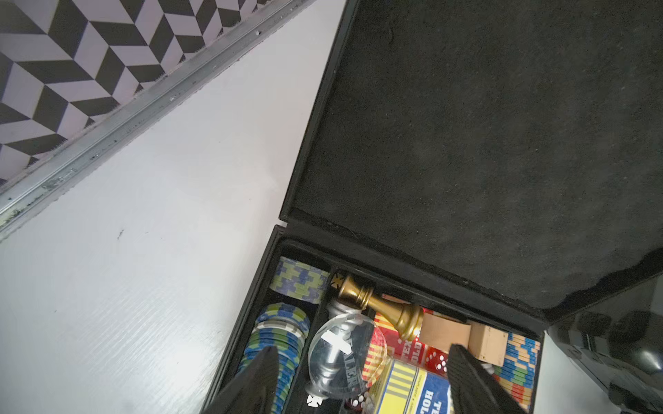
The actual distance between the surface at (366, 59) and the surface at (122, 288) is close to 25.2 cm.
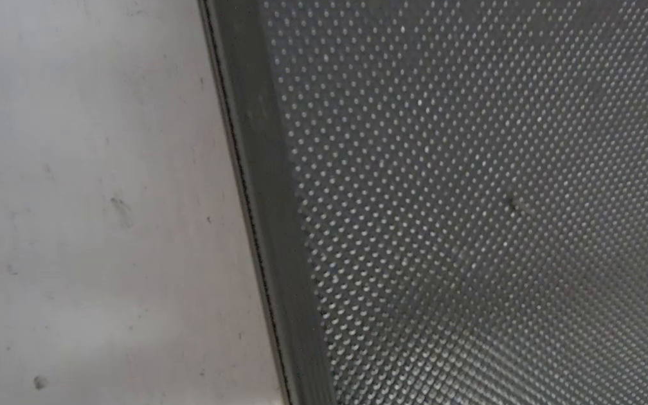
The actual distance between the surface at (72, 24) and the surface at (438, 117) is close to 10.3 cm.
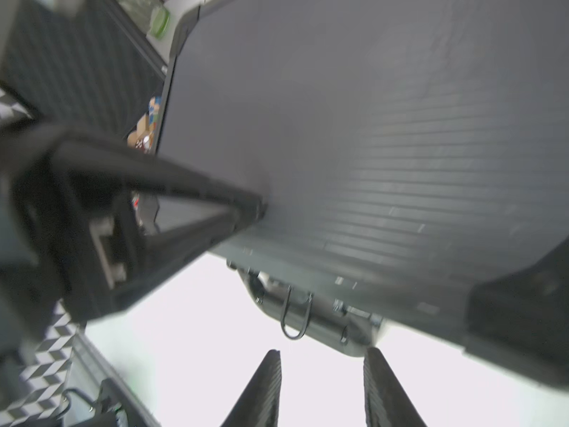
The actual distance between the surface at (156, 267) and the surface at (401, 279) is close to 11.1 cm.
